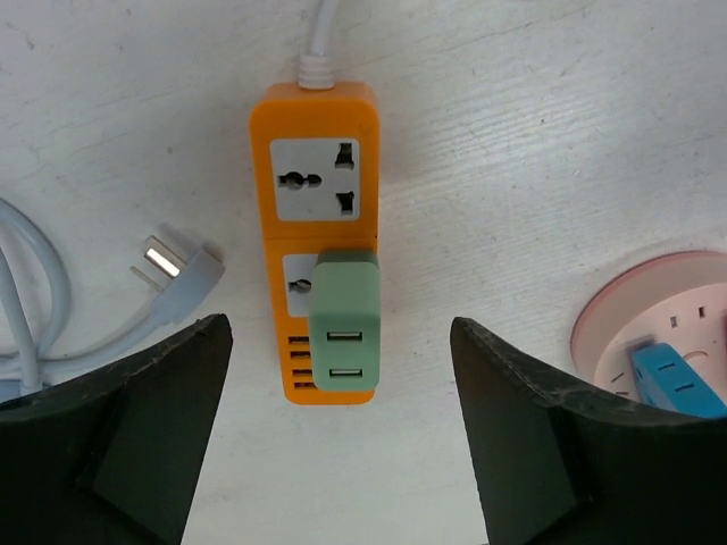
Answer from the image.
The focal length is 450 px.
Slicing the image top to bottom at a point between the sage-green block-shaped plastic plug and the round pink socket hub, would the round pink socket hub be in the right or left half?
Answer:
right
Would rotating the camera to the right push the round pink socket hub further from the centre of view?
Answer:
no
